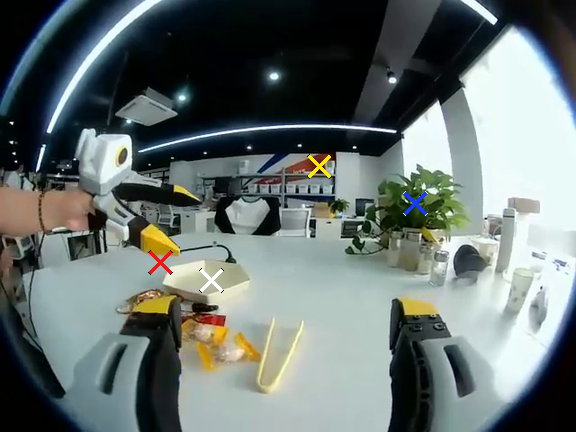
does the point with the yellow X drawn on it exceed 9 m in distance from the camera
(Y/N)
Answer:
N.
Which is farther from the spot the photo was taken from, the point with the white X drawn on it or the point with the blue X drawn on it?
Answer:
It's the point with the blue X drawn on it.
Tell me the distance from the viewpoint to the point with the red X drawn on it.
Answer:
That's 0.52 m.
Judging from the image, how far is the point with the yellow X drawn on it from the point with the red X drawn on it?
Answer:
I get 5.07 m.
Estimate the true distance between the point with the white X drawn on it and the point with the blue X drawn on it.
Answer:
About 0.66 m apart.
